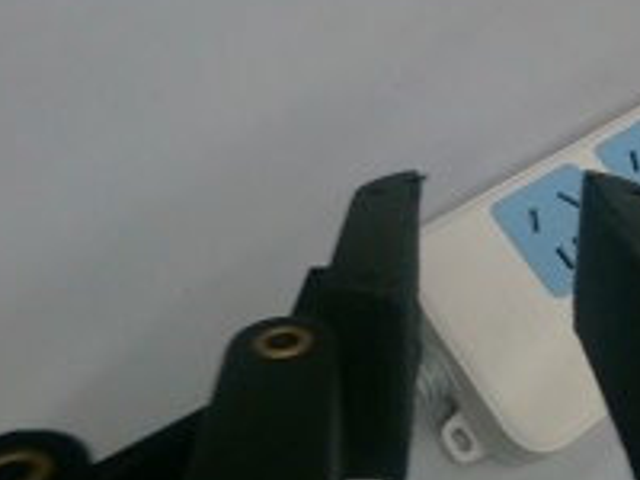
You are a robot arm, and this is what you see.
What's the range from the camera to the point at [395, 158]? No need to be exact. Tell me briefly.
24 centimeters.
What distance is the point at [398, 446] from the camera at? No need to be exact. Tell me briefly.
Somewhere near 8 centimeters.
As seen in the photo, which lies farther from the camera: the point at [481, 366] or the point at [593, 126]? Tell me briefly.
Farther: the point at [593, 126]
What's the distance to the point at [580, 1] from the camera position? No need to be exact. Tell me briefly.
About 27 centimeters from the camera.
